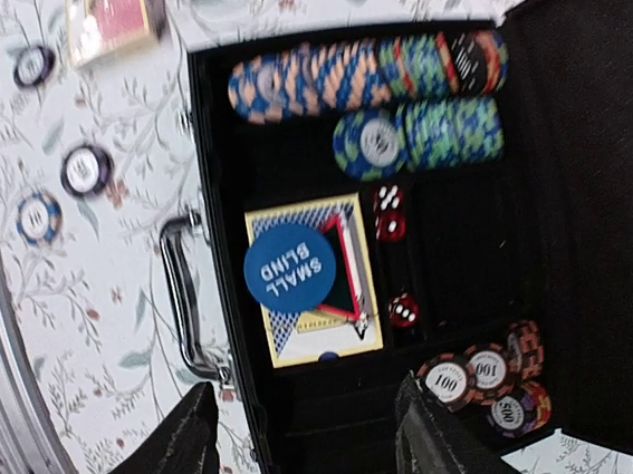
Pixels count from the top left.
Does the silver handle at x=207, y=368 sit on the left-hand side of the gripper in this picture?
yes
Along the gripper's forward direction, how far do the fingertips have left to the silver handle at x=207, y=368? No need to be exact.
~0.10 meters
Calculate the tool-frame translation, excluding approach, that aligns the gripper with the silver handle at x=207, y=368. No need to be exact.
0.06 meters to the left / 0.11 meters down
